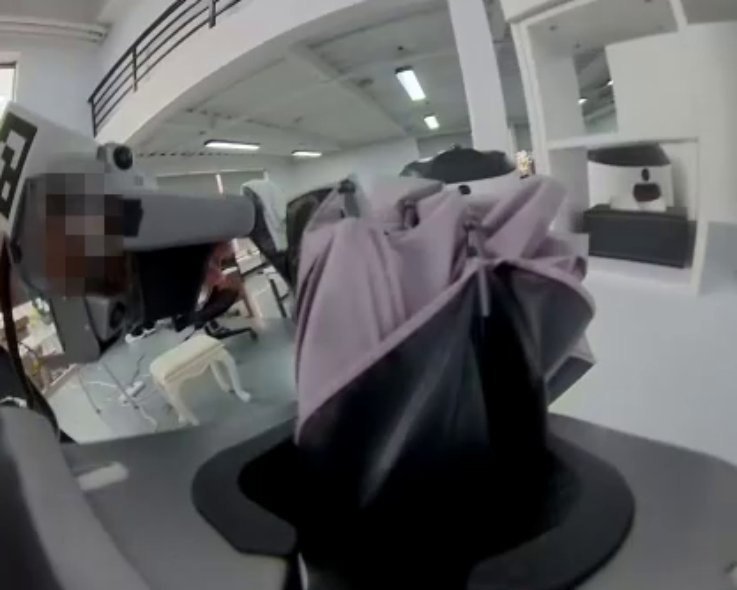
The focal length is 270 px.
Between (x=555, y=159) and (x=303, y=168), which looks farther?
(x=303, y=168)

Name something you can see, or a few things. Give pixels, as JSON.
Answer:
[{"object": "umbrella", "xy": [421, 302]}]

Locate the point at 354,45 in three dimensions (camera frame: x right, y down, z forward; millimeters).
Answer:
(-238, -2539, 2084)

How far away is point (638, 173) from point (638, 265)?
0.76 metres

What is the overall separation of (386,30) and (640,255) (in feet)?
9.57

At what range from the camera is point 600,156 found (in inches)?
28.44

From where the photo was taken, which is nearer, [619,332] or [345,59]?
[619,332]

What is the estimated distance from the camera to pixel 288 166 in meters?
4.71

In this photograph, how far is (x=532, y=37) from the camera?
11.77 inches

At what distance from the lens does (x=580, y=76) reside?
258.6cm

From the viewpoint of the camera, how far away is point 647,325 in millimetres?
238

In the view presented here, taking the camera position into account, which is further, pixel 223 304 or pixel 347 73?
pixel 347 73

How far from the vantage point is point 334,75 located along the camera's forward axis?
2.50 m

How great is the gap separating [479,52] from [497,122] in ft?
1.59

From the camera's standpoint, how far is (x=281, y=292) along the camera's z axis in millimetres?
2702

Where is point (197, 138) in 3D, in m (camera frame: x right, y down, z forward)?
(-2.844, -2.413, 3.585)

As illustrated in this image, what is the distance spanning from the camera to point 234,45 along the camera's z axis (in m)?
1.59

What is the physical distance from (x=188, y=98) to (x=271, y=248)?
7.742ft
